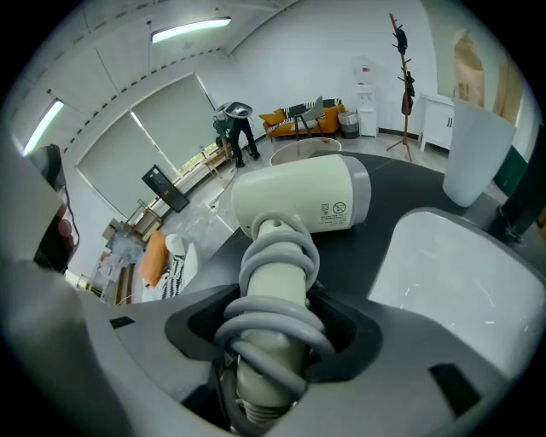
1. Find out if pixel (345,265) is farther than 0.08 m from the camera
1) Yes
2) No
1
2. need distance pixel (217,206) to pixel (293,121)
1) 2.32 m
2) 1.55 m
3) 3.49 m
1
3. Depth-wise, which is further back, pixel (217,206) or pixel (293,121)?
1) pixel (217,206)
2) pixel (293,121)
2
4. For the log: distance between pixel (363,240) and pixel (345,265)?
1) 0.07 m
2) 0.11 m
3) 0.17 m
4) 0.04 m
4
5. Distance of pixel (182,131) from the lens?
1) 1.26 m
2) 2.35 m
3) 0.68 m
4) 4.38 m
2
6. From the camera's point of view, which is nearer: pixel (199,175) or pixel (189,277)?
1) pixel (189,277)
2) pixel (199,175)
1
